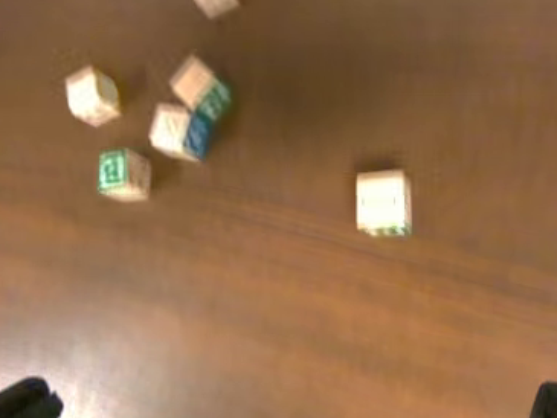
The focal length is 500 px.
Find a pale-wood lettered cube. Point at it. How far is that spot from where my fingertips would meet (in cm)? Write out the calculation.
Where the fingertips would meet: pixel (289, 405), depth ≈ 9.5 cm
Pale-wood lettered cube: pixel (92, 90), depth ≈ 42.5 cm
Forward = object depth - fingertip depth = 42.5 - 9.5 = 33.0 cm
Right of the fingertips ≈ -17.0 cm
Down from the fingertips ≈ -15.0 cm
Distance = √(forward² + right² + down²) = √(33.0² + (-17.0)² + (-15.0)²) = 40.0 cm
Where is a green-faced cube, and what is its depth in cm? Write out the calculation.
Location: (380, 186)
Edges: (357, 202), (409, 202)
Size in the image = 409 - 357 = 52 px
Physical size ≈ 3.2 cm
Depth = focal length × physical size / size in the image = 500 × 3.2 / 52 = 30.8 cm
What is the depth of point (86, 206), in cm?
44.2
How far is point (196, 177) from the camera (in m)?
0.402
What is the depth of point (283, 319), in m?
0.350
